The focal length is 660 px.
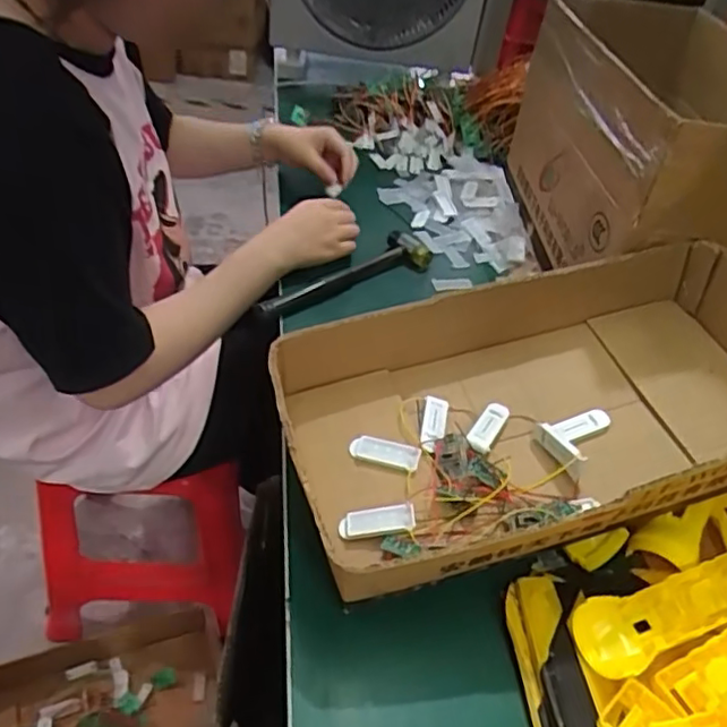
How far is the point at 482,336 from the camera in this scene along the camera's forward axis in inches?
24.60

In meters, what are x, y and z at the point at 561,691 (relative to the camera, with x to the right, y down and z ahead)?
(0.130, 0.216, 0.437)

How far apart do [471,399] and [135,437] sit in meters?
0.418

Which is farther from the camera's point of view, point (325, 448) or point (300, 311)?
point (300, 311)

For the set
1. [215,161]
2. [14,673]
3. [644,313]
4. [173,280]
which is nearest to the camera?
[644,313]

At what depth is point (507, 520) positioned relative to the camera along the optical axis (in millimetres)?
494

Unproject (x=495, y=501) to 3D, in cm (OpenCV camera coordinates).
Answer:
(10.0, 10.5, 50.6)

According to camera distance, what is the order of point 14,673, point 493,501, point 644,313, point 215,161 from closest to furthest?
point 493,501, point 644,313, point 215,161, point 14,673

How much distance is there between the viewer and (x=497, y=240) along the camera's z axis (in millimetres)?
867

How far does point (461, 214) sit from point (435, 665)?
0.623 meters

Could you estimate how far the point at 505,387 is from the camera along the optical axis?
602 mm

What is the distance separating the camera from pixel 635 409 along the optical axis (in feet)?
1.917

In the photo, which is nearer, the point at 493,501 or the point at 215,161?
the point at 493,501

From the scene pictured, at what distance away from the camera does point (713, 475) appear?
18.68 inches

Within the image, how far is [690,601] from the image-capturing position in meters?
0.477

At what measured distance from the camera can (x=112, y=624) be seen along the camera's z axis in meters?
1.154

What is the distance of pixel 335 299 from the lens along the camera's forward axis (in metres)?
0.746

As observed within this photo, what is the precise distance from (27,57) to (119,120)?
0.113 m

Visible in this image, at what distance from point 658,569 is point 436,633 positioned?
18.6 centimetres

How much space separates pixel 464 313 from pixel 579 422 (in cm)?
13.8

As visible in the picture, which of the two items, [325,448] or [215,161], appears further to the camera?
[215,161]

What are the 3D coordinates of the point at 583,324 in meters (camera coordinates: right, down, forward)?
(0.212, -0.038, 0.640)

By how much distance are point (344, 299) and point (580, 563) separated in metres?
0.381
